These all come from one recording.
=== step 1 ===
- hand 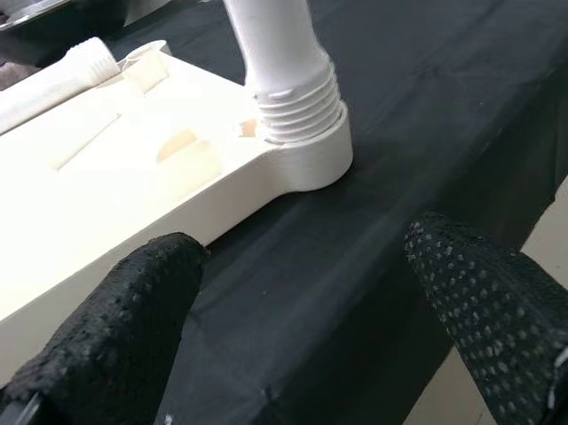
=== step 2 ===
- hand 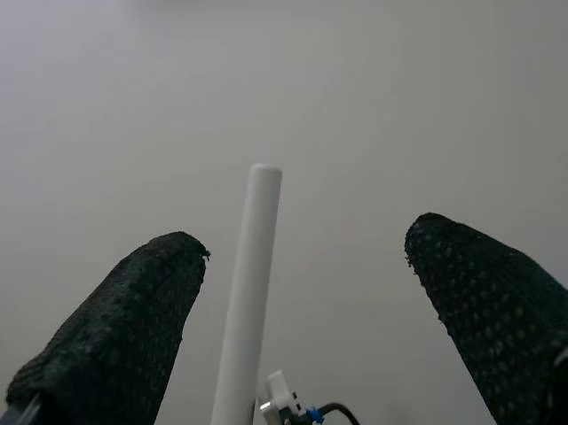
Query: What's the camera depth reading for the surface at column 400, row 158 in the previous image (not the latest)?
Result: It's about 9.0 in away.
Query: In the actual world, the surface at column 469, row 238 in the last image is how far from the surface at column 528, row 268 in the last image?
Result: I get 0.6 in.
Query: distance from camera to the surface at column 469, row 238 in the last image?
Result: 3.2 in from the camera.
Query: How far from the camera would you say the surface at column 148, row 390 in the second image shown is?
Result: Depth: 2.6 in.
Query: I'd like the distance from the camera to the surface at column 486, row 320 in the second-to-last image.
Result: I'd say 2.7 in.
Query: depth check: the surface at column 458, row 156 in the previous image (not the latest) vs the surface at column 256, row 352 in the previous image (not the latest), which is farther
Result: I'd go with the surface at column 458, row 156 in the previous image (not the latest).
